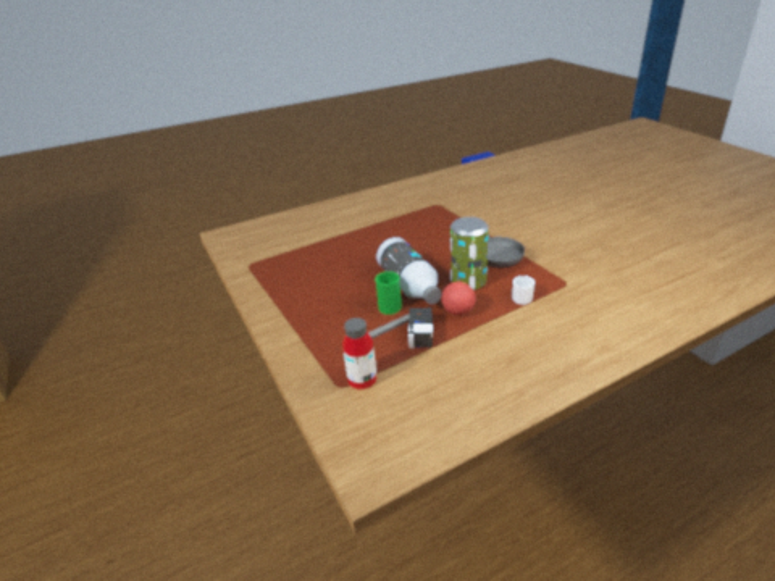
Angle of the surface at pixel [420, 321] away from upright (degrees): 90°
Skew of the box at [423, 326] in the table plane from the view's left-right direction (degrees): 86°
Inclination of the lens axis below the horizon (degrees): 34°
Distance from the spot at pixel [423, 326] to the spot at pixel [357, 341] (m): 0.147 m
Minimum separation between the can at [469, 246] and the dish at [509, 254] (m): 0.028 m
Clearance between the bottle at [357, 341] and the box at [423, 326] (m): 0.075 m
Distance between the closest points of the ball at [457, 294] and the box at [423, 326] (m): 0.023 m
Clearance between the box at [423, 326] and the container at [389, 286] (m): 0.035 m
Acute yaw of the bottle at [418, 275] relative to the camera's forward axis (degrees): 21°
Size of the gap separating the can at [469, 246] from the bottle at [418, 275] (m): 0.034 m
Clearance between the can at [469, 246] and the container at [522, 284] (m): 0.058 m
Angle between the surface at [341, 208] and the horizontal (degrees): 0°
